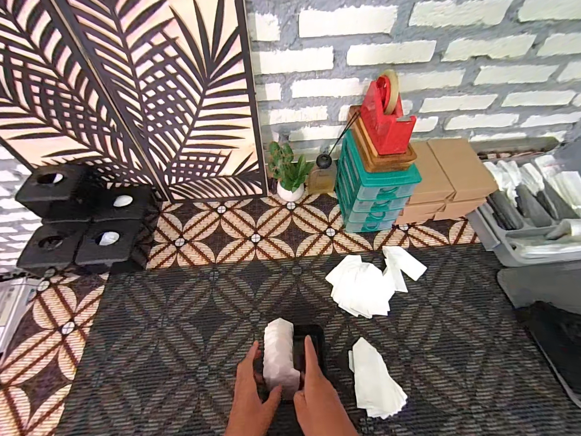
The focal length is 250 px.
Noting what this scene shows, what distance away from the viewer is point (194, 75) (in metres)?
0.509

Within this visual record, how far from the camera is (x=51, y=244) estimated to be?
0.646 meters

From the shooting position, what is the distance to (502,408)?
48.0cm

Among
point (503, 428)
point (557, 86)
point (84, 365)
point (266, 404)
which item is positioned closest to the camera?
point (266, 404)

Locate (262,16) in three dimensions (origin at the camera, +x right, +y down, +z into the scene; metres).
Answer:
(-0.054, -0.382, 0.469)

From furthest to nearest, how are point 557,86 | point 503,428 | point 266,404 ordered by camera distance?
point 557,86
point 503,428
point 266,404

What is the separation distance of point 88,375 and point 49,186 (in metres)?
0.462

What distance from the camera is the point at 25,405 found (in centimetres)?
49.6

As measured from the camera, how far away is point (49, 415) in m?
0.485

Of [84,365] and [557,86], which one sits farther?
[557,86]

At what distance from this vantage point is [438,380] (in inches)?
19.92

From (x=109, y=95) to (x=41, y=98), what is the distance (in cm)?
14.0

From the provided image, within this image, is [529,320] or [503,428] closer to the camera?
[503,428]

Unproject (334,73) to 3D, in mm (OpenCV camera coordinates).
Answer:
(102, -332, 569)

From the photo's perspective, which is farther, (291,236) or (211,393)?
(291,236)

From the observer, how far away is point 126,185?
0.729 m

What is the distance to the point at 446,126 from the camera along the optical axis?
2.406ft

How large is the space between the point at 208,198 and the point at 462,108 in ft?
2.531

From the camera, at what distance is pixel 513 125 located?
29.46 inches

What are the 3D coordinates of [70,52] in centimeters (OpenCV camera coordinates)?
(-41.1, -30.9, 46.2)

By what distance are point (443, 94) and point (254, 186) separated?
22.27 inches

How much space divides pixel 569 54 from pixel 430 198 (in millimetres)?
439

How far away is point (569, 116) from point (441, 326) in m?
0.766
